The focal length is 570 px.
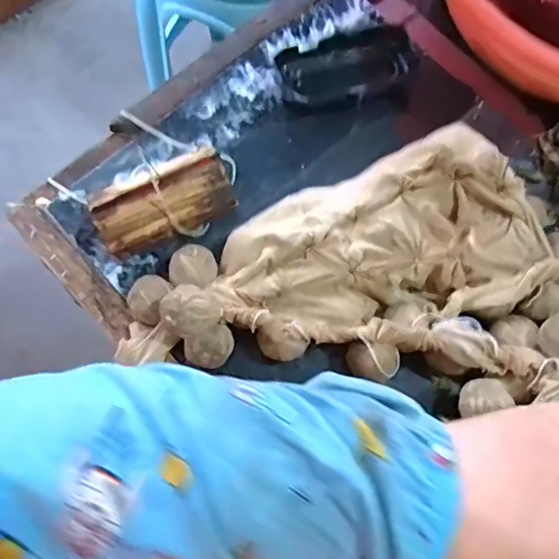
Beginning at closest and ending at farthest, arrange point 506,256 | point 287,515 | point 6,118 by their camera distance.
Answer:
point 287,515 < point 506,256 < point 6,118

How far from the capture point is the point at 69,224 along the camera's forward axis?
429 mm

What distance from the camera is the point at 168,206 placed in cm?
39.3

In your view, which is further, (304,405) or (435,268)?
(435,268)

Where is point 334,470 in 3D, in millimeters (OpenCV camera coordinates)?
(21, 72, 217)

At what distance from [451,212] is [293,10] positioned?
0.740 feet

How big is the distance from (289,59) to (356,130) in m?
0.078

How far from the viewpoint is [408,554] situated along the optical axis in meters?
0.216

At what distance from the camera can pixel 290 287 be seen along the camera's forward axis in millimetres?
373

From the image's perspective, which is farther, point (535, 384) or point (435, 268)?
point (435, 268)

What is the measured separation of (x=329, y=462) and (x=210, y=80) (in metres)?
0.342

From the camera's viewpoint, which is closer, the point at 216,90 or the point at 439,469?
the point at 439,469

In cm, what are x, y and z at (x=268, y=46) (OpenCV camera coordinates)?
(-0.9, -19.0, 46.8)

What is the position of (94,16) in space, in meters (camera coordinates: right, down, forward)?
(-0.393, -0.560, 1.224)

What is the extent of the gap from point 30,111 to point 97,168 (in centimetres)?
91.2

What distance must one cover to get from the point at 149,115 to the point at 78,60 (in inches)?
36.07

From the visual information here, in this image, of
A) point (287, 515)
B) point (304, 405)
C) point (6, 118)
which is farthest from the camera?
point (6, 118)

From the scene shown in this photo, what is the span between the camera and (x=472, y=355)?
35.9 cm

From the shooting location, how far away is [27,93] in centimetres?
121.5

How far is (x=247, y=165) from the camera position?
43.8cm

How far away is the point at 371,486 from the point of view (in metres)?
0.216

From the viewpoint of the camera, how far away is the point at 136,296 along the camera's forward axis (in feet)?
1.246

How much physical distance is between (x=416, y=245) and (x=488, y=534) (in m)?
0.193
